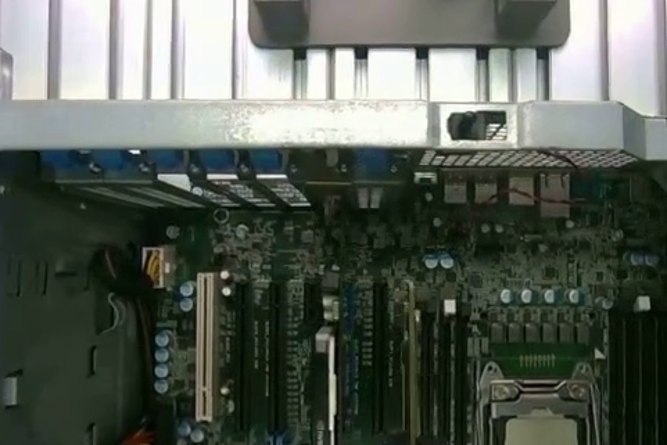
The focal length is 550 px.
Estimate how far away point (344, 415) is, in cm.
27.6
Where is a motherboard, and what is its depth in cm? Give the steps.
Pixel: (433, 269)
Opposite edges: (154, 365), (611, 334)
Apparent size = √((611 - 154)² + (365 - 334)²) = 458 px
Actual size ≈ 27.4 cm
Distance = focal length · actual size / apparent size = 550 · 27.4 / 458 = 32.9 cm
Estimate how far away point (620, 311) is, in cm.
33.2
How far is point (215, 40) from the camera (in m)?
0.355
